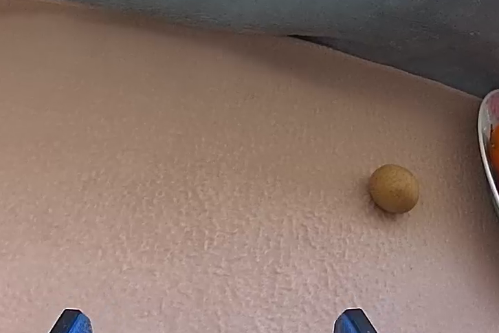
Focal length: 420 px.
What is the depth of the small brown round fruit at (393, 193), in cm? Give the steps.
Physical size ≈ 2.8 cm
Endpoints: (393, 164), (393, 215)
Size in the image = 215 - 164 = 51 px
Distance from the camera = focal length × physical size / size in the image = 420 × 2.8 / 51 = 23.1 cm
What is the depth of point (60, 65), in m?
0.217
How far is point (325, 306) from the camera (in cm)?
19.5
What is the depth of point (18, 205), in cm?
18.1
